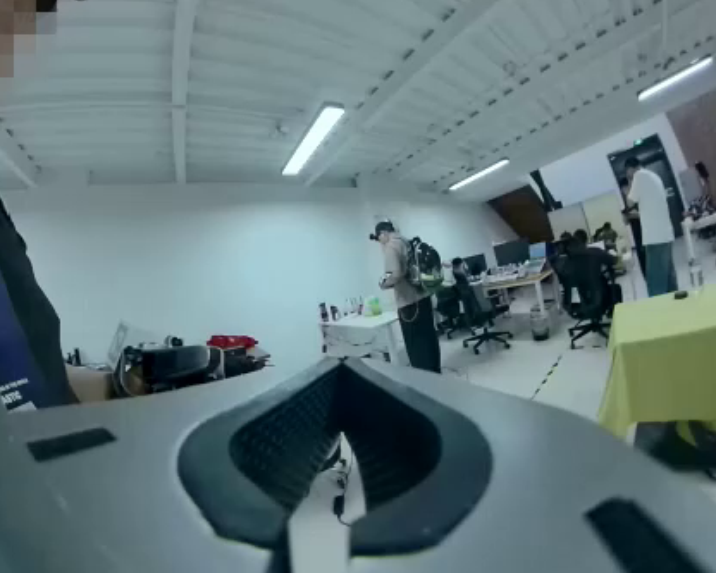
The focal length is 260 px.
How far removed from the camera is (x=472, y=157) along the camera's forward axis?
422.4cm

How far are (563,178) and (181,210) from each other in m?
8.756

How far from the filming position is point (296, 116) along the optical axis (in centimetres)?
222.1

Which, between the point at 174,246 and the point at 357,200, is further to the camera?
the point at 357,200

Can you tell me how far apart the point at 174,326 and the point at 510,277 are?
4488 millimetres

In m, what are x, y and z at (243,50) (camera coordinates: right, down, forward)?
(-0.812, -1.645, 1.273)

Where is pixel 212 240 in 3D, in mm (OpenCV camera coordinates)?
(-1749, -514, 2821)

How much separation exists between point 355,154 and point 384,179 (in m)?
1.131

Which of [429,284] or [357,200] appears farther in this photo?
[357,200]

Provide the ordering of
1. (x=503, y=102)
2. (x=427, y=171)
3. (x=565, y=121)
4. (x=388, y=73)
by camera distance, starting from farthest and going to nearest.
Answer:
(x=427, y=171)
(x=565, y=121)
(x=503, y=102)
(x=388, y=73)

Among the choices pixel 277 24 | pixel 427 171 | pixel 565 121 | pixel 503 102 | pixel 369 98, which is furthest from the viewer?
pixel 427 171

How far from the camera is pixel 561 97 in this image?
2395 millimetres

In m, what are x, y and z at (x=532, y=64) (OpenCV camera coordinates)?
(1.872, -2.172, 1.798)

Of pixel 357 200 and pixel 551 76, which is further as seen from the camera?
pixel 357 200

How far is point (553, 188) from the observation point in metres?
6.136

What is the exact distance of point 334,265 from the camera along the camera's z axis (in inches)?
145.70

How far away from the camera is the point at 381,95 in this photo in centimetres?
198.6

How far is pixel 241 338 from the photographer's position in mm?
2666

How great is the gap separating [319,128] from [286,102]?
0.531 meters

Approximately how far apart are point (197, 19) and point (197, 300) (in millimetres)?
2679

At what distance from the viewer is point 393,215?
4.310m

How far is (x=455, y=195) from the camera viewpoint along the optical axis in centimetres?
554.0

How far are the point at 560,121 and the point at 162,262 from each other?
5.953 meters
